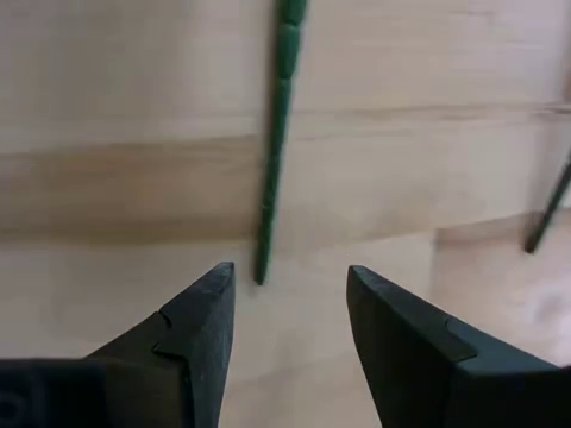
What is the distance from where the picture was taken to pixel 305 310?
13.2 cm

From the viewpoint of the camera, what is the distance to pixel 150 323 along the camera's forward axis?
2.73 inches

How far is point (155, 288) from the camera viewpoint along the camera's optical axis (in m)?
0.108

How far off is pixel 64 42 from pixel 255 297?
3.39 inches

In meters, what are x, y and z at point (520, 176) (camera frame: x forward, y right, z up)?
(0.158, 0.093, 0.015)

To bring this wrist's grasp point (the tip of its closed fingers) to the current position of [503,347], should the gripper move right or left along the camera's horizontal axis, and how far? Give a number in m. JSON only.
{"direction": "right", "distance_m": 0.032}

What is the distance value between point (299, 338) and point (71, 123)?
9.7cm

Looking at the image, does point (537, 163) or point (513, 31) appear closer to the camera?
point (513, 31)

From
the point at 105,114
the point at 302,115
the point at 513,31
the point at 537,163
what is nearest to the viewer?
the point at 105,114

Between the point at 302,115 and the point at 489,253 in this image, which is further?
the point at 489,253

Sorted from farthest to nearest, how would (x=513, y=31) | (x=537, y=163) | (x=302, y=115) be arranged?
(x=537, y=163)
(x=513, y=31)
(x=302, y=115)

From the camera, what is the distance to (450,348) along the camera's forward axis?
0.205 ft

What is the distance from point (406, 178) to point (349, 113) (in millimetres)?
33

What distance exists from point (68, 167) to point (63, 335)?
4.7 cm

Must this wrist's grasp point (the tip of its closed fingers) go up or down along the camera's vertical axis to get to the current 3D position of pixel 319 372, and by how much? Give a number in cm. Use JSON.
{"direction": "down", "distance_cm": 3.9}

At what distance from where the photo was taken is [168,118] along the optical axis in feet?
0.317

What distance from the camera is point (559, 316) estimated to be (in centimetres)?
20.0

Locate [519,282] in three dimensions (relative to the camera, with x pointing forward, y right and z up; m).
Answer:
(0.178, 0.104, -0.031)

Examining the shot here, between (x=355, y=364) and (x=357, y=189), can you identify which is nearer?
(x=357, y=189)

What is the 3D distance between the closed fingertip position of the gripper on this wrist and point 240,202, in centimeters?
2.8

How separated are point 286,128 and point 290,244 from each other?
0.117ft

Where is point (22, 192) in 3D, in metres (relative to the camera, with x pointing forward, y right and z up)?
(0.087, -0.063, 0.005)

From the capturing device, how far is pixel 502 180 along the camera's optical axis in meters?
0.154

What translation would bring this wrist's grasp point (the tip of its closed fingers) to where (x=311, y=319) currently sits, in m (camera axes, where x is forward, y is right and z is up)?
(0.024, 0.006, -0.017)

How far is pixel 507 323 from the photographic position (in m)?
0.183

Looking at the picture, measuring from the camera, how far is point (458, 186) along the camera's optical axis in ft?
0.477

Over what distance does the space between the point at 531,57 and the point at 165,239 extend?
0.141 metres
